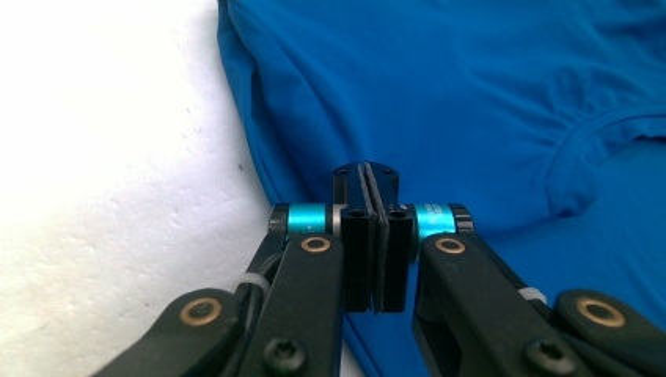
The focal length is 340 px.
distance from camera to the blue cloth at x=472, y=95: 0.170 meters.
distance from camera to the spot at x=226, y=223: 0.114 meters.
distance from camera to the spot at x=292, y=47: 0.130 meters.
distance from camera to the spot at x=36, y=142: 0.106 meters.
